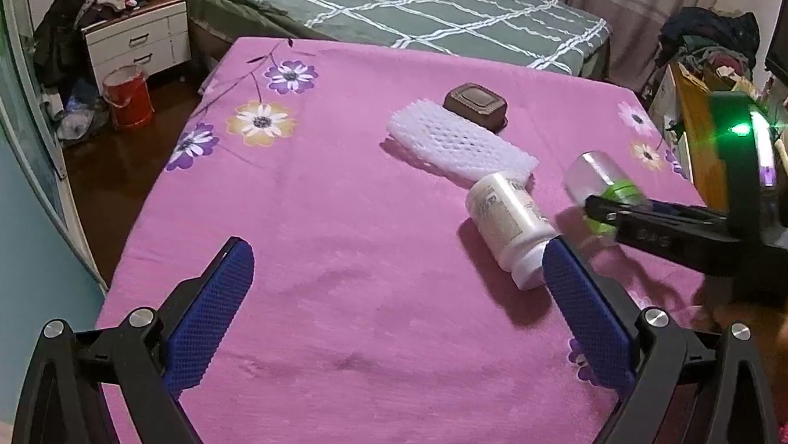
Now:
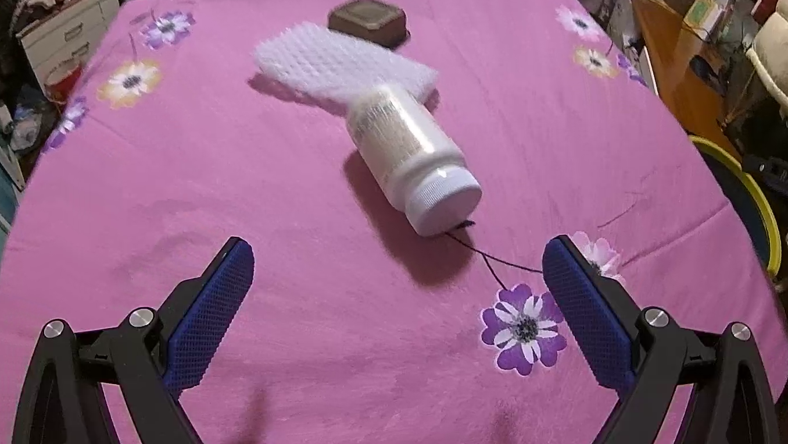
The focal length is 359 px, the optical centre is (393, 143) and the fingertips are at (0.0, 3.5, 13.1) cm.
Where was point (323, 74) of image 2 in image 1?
[449, 151]
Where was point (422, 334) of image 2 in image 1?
[532, 354]
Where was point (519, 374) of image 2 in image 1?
[591, 384]
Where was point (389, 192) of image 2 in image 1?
[500, 256]
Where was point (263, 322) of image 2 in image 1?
[423, 343]
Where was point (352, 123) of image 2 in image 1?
[476, 197]
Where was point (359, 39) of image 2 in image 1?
[471, 121]
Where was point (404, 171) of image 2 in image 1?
[517, 242]
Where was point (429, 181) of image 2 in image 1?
[533, 252]
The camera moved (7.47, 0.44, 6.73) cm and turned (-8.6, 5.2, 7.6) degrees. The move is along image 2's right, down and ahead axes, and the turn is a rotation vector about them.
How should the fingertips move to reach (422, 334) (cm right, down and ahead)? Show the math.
In image 1: (532, 354)
Lens distortion: too large to triangulate
Depth by eye ~ 15.5 cm
Right of the camera ~ 1.4 cm
Down from the camera ~ 9.2 cm
Offset = (right, down, depth) - fingertips = (1.4, 9.2, 15.5) - (0.0, 3.5, 13.1) = (1.4, 5.7, 2.4) cm
Between the fingers? no
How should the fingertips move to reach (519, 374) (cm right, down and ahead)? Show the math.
In image 1: (591, 384)
Lens distortion: too large to triangulate
Depth by eye ~ 14.0 cm
Right of the camera ~ 6.1 cm
Down from the camera ~ 11.2 cm
Offset = (right, down, depth) - fingertips = (6.1, 11.2, 14.0) - (0.0, 3.5, 13.1) = (6.1, 7.7, 0.9) cm
Between the fingers? no
